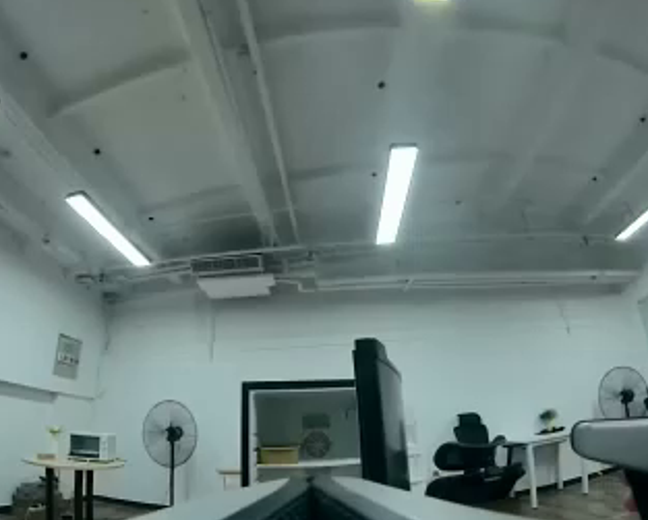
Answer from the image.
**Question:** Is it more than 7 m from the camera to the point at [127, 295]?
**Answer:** No

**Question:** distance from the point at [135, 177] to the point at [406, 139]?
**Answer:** Around 268.0 cm

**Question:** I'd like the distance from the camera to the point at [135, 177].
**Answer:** Around 286.3 cm

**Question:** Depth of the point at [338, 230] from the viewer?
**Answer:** Around 425.2 cm

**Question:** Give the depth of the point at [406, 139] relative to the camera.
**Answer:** Around 305.5 cm

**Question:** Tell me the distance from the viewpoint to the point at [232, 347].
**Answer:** Around 391.2 cm

